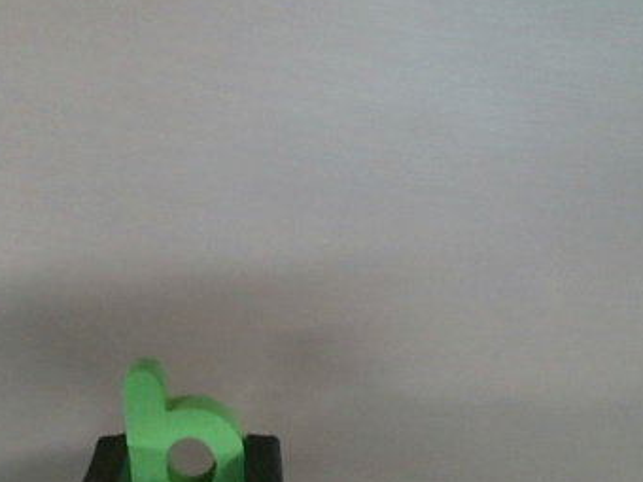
(1) Work out how far the point at (318, 267) is from the camera's viewpoint. [millimeters]
Solution: 191 millimeters.
(2) Now determine: the point at (275, 467) or the point at (277, 360), which is farther from the camera?
Solution: The point at (277, 360).
(3) How far is the point at (443, 341) from where the picture was taken in millimeters?
Solution: 194 millimeters.
(4) Let me know the depth of the point at (121, 206). [millimeters]
Solution: 187 millimeters.
(5) depth from camera for the point at (498, 127)
[millimeters]
Solution: 191 millimeters.
(6) Need depth of the point at (365, 10) from the camera. [millimeters]
Solution: 188 millimeters.
